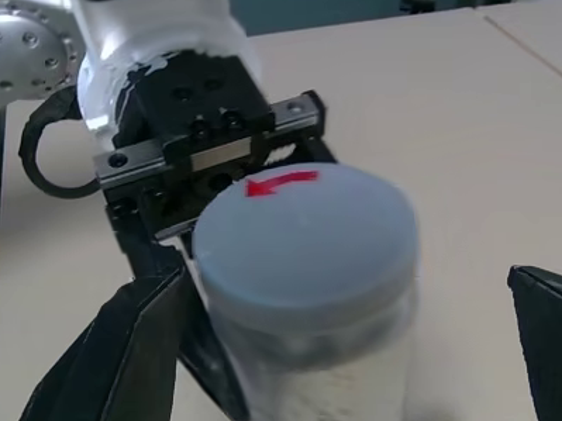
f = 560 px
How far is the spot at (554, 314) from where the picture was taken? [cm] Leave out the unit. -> 9.8
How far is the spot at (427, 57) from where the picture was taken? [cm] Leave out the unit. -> 70.7
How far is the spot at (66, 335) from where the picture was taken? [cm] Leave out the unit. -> 36.6
